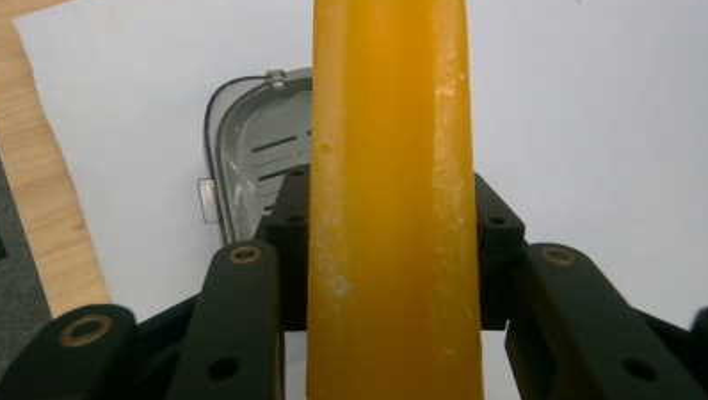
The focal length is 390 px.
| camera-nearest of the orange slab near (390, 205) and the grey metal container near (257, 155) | The orange slab. |
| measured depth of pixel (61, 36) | 242 millimetres. |
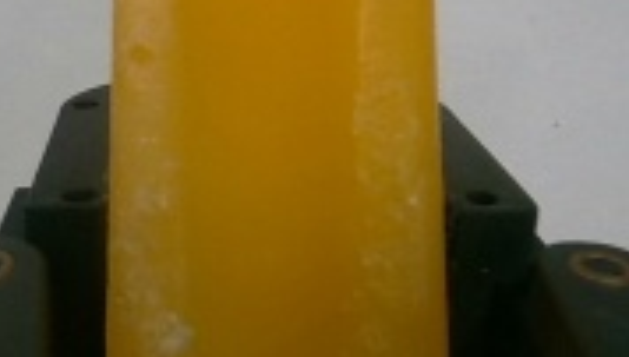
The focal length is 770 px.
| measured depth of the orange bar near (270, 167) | 71 millimetres. |
